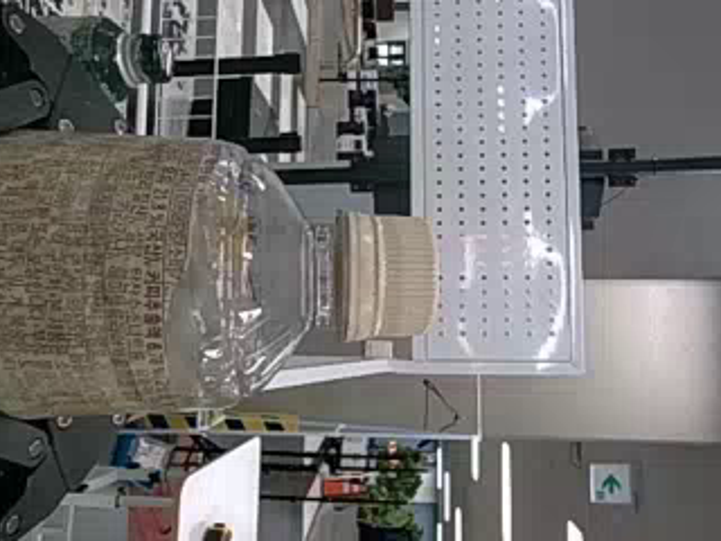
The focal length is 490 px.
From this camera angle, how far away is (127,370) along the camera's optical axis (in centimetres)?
9.1

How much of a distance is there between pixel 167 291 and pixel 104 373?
0.021 m

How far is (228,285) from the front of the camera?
3.67 inches

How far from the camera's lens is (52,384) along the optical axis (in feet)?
0.302

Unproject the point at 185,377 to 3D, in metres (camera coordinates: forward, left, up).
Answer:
(0.095, 0.035, -0.021)

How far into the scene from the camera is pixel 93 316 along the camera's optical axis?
3.42 inches

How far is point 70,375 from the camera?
0.299 ft

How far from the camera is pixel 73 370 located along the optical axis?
0.298 ft

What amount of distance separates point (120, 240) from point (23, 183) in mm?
22

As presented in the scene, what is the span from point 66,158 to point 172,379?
48 millimetres

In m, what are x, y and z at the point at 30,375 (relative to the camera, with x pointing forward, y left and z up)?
(0.090, 0.063, -0.020)

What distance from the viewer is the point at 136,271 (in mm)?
87

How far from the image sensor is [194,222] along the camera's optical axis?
8.8 cm

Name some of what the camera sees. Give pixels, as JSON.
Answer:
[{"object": "cream-capped bottle", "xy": [388, 276]}]

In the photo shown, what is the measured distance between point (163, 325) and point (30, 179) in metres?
0.038
